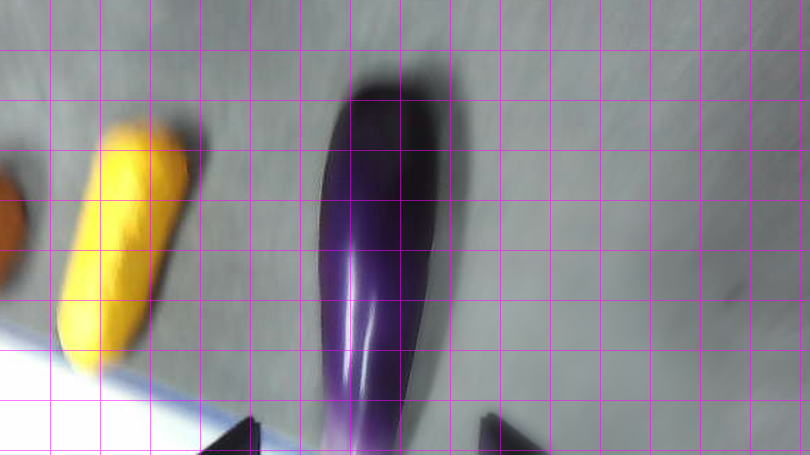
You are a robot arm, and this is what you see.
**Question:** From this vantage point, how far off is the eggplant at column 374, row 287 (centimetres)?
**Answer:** Its depth is about 25.6 centimeters.

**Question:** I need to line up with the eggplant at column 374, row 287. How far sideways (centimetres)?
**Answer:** About 0.2 centimeters to the right.

